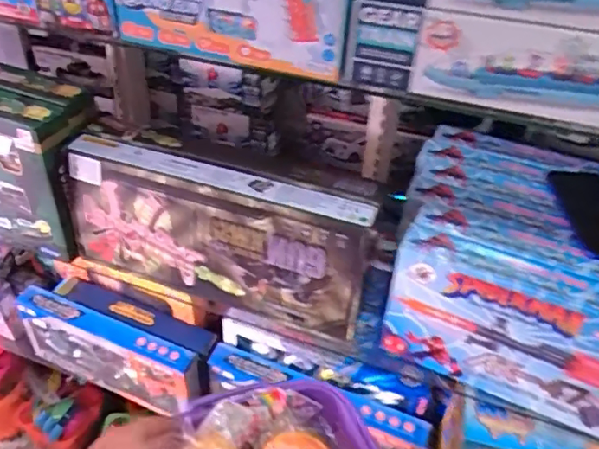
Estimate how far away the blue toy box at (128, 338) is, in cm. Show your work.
Opposite edges: (16, 301), (207, 381)
True span ≈ 38.1 cm
Span in pixels = sqrt((207 - 16)^2 + (381 - 301)^2) = 207 px
Focal length ≈ 570 px
Depth = focal length * true span / span in pixels = 570 * 38.1 / 207 = 104.9 cm
